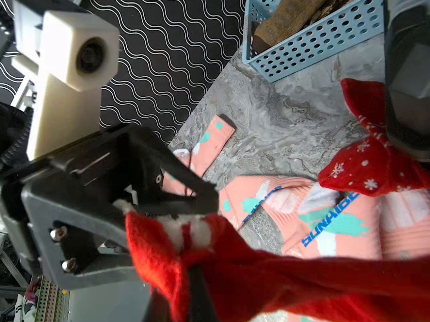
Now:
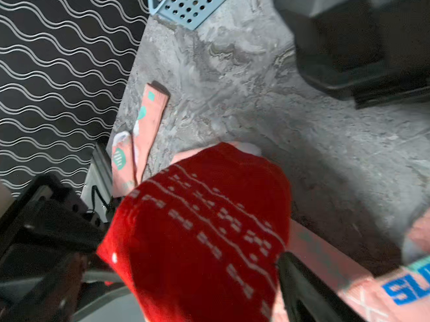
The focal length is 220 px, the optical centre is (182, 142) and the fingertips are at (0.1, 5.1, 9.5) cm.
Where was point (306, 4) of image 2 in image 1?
[417, 90]
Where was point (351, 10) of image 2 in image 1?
out of view
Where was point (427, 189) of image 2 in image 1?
out of view
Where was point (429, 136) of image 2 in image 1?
out of view
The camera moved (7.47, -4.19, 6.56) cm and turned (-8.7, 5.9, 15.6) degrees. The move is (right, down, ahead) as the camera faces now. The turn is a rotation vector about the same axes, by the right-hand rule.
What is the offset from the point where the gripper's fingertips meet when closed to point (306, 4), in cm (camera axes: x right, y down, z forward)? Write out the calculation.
Same point in image 1: (417, 90)
Lens distortion: small
With the camera's turn undone = (417, 90) rotated by (8.7, -5.9, -15.6) degrees = (361, 2)
Shift in x = 361 − 306 = 55 px
Pixels from centre = 361 − 182 = 179 px
Depth = (focal length × move right − pixels from centre × move ahead) ÷ shift = (220 × 7.47 − 179 × 6.56) ÷ 55 = (1643.4 − 1174.24) ÷ 55 = 469.16 ÷ 55 = 8.5 cm
Right of the camera ≈ 4.9 cm
Down from the camera ≈ -5.0 cm
From the fingertips = (right, down, depth) − fingertips = (4.9, -5.0, 8.5) − (0.1, 5.1, 9.5) = (4.8, -10.1, -1.0) cm
Between the fingers? no
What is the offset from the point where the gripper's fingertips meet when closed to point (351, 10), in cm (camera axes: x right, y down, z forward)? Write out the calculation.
Same point in image 1: out of view, so can't triangulate
Depth ≈ 8.0 cm
Right of the camera ≈ 6.2 cm
Down from the camera ≈ -4.5 cm
From the fingertips = (right, down, depth) − fingertips = (6.2, -4.5, 8.0) − (0.1, 5.1, 9.5) = (6.1, -9.6, -1.5) cm
Between the fingers? no
